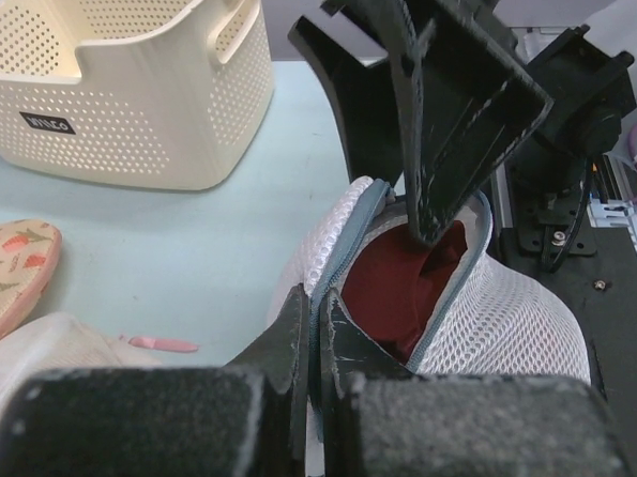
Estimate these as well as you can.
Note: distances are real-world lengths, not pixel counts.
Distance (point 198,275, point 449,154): 12.3 in
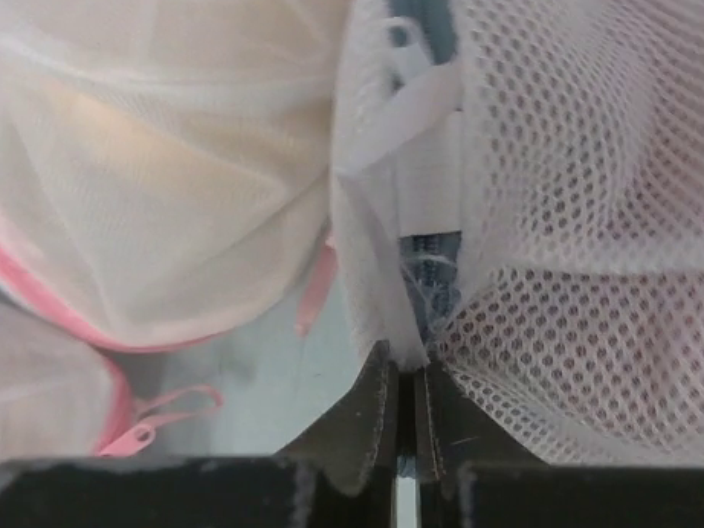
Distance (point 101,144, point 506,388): 7.0 in
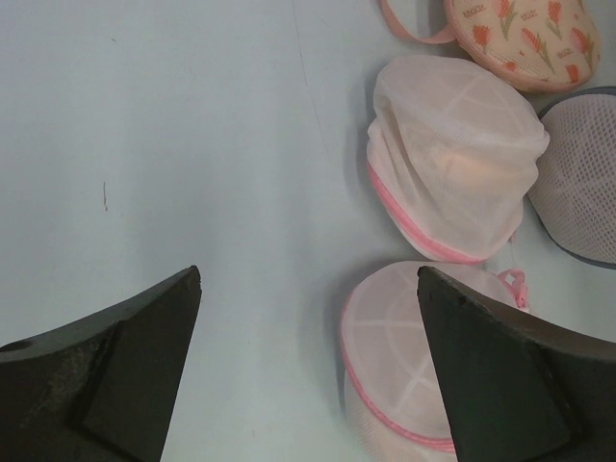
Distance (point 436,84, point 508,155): 3.3 in
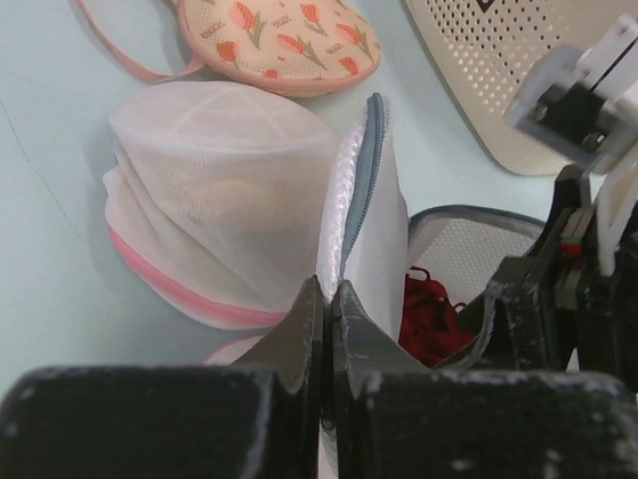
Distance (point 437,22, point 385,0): 3.3 in
